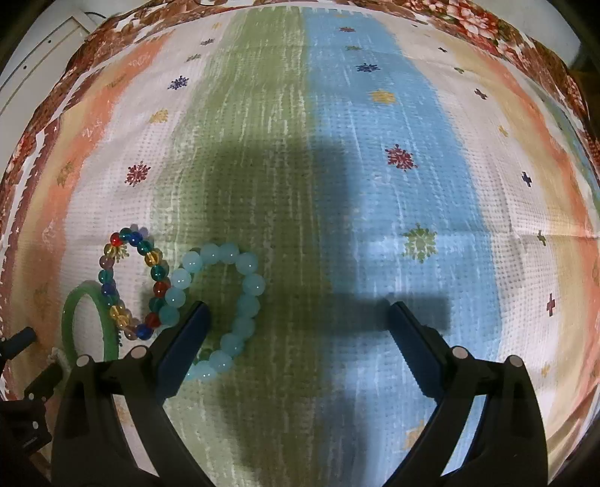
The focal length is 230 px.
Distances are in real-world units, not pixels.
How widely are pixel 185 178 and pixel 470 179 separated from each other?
0.654 feet

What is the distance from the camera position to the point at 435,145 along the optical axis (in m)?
0.138

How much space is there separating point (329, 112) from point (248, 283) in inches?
5.07

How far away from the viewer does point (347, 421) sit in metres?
0.091

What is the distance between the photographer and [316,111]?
5.82 inches

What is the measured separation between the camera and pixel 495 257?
0.369ft

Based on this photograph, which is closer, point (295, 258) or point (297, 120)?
point (295, 258)

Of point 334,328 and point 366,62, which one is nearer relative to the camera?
point 334,328

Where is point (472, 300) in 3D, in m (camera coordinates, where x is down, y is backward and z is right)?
(0.035, -0.106, 0.103)

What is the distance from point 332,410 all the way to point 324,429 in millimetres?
13

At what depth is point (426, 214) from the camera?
4.83 inches

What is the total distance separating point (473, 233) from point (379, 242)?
69 mm

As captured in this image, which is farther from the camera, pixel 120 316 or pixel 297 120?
pixel 297 120

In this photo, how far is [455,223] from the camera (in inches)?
4.74

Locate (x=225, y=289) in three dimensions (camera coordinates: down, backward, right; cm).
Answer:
(2.4, -11.3, -3.9)

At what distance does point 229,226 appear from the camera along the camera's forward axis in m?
0.123

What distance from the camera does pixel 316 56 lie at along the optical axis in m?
0.175
